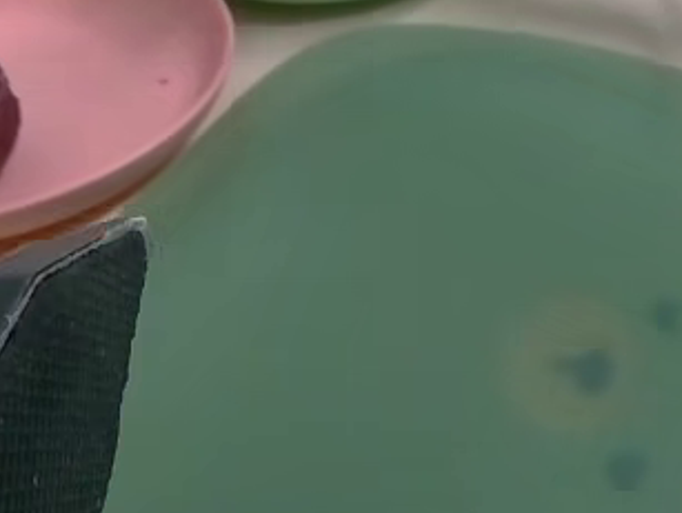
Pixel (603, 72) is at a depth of 332 mm.
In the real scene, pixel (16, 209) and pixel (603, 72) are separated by 216 mm, point to point.
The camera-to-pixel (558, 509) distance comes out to 205 mm.
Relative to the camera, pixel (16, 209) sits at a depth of 262 mm.
